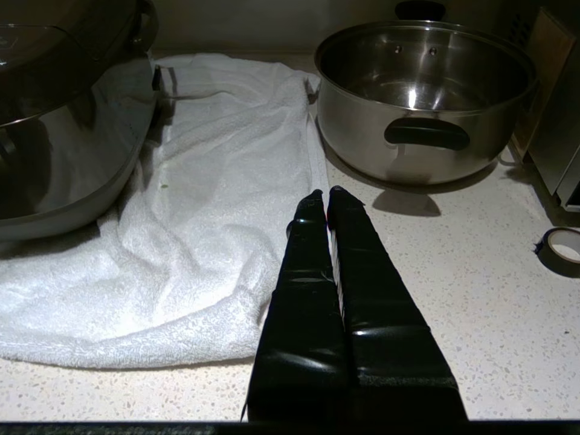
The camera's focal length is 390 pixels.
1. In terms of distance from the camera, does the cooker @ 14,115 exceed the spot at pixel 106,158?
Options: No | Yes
No
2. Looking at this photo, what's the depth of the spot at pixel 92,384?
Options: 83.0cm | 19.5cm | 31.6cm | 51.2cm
31.6cm
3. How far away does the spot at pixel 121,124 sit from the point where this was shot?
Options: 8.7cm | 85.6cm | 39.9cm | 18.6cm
39.9cm
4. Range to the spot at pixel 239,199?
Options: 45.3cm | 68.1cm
45.3cm
